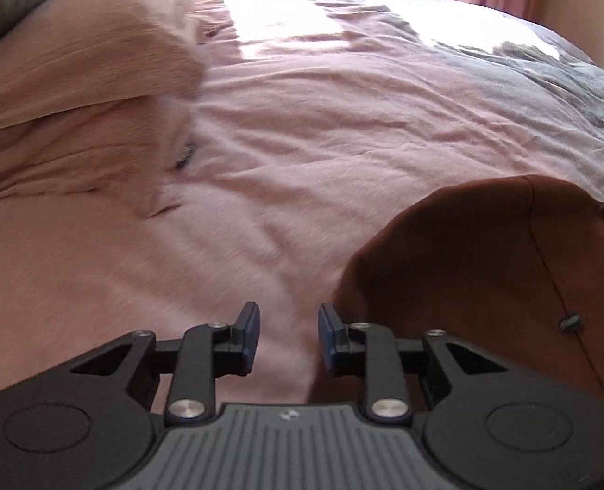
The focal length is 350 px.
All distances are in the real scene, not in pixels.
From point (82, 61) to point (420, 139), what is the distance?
358mm

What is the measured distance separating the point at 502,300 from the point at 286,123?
0.287m

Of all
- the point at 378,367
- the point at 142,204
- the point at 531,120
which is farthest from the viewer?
the point at 531,120

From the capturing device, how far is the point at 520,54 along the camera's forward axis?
2.064 ft

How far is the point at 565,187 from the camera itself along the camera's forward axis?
27.6 cm

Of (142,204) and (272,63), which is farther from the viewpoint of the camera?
(272,63)

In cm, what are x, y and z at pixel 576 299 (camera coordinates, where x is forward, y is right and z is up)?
(23.7, 24.7, -5.2)

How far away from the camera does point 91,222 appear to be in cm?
26.7

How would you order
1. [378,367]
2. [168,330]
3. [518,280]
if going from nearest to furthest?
[378,367] < [168,330] < [518,280]

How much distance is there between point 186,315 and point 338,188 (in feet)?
0.543

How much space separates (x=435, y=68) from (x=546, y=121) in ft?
0.683

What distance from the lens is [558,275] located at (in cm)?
25.2

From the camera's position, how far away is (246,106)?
39.0 cm

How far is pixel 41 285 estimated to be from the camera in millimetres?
221

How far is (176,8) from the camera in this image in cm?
33.5

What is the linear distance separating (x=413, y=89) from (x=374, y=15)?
0.361 m

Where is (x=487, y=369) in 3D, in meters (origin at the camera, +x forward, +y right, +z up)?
(0.078, 0.049, -0.033)

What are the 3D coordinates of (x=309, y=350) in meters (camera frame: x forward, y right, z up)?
(0.226, 0.005, -0.071)

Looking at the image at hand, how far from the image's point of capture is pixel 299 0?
670 millimetres

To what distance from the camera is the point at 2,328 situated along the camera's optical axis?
0.193 m

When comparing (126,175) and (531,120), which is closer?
(126,175)

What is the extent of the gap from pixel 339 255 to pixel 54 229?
25.4 centimetres

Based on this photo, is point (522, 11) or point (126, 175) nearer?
point (126, 175)
